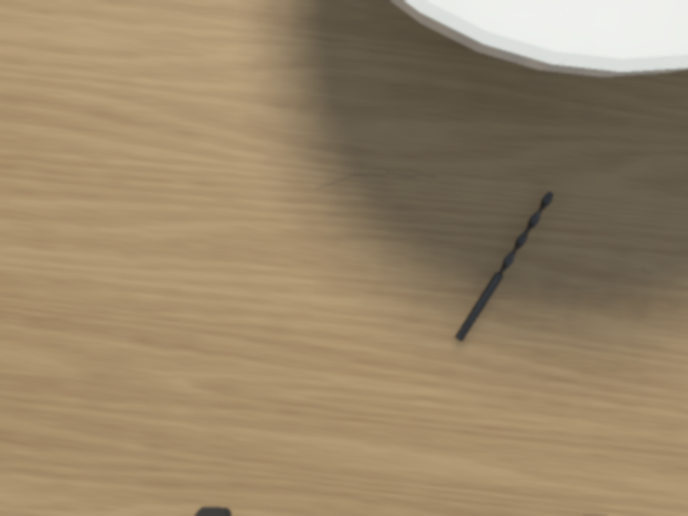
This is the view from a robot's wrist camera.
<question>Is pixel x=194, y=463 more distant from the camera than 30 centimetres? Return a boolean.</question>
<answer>False</answer>
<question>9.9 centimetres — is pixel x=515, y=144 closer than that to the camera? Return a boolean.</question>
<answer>False</answer>
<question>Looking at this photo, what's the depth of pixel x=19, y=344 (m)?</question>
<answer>Close to 0.247 metres.</answer>
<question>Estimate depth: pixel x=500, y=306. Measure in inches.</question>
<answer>About 9.4 inches.</answer>
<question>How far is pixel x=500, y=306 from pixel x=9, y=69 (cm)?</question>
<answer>roughly 17.7 centimetres</answer>
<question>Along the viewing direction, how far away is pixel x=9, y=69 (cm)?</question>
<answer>I'd estimate 24.4 centimetres.</answer>
